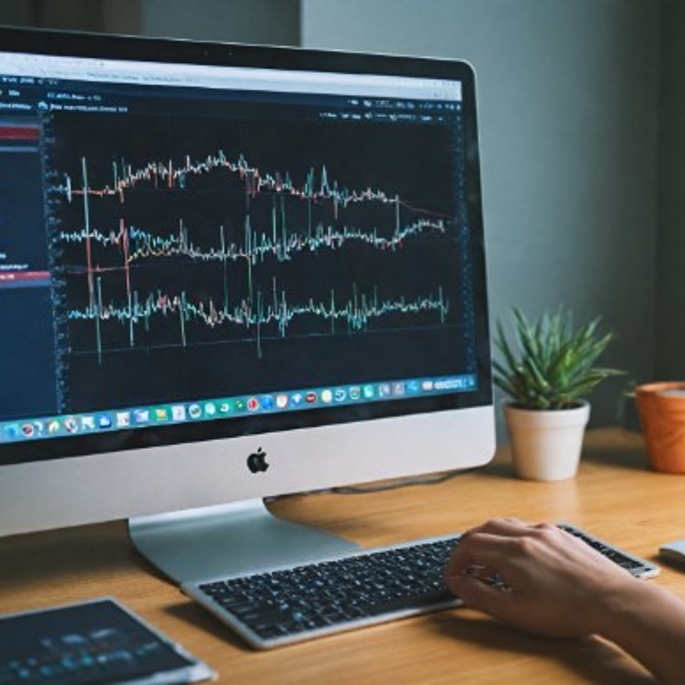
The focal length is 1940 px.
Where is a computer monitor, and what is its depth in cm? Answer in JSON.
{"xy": [179, 279], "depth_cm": 169.5}
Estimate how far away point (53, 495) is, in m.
1.63
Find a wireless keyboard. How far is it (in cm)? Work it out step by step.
Pixel: (352, 588)
Endpoints: (189, 595), (652, 564)
Size in pixels = sqrt((652 - 189)^2 + (595 - 564)^2) = 464 px
Actual size ≈ 38.7 cm
Depth = focal length * actual size / size in pixels = 1940 * 38.7 / 464 = 161.8 cm
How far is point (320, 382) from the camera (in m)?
1.77
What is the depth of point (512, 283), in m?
2.41
